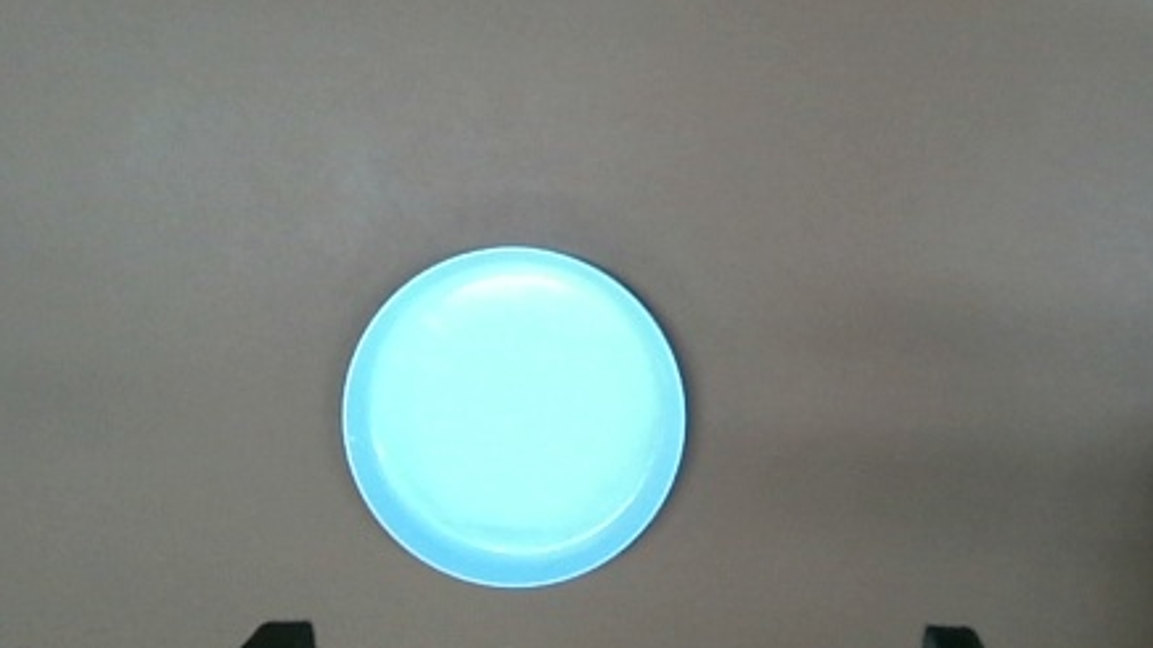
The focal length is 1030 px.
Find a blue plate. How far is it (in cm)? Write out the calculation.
Pixel: (511, 384)
Edge pixels: (345, 417), (683, 417)
Size in the image = 683 - 345 = 338 px
Physical size ~ 18.5 cm
Distance = focal length * physical size / size in the image = 1030 * 18.5 / 338 = 56.4 cm
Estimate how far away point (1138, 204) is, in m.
0.569
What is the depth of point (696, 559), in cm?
57.6
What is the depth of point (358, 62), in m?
0.566
